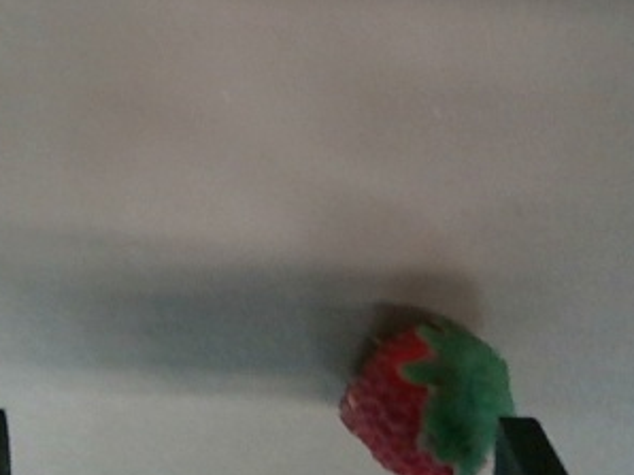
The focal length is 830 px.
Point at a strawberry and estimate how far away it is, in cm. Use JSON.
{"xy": [424, 403], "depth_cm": 15.9}
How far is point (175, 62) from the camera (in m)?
0.15
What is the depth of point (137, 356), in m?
0.18
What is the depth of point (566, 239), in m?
0.17
